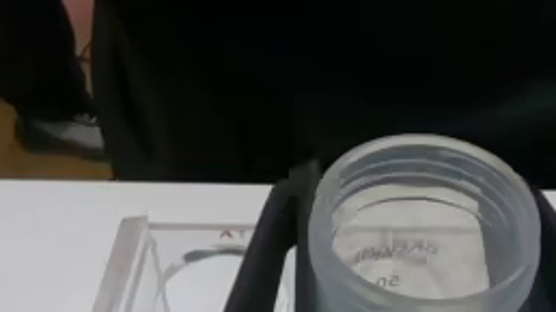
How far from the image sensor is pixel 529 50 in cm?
42.5

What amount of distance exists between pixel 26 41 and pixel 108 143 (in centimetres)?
70.8

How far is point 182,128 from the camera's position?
46.4 cm

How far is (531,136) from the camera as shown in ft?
1.415

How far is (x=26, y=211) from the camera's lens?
10.72 inches

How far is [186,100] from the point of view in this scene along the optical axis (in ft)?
1.469

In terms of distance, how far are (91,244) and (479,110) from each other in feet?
0.861

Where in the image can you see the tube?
(423,298)

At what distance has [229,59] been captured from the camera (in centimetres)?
41.9

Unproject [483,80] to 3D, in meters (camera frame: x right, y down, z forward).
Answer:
(0.127, -0.046, 0.421)

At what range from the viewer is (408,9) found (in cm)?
38.3

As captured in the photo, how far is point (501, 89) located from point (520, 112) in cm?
1.9

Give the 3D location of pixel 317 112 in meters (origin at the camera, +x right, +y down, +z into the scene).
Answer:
(0.025, -0.025, 0.420)

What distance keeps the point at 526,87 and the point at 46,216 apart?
1.012 feet

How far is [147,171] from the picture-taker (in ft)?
1.965
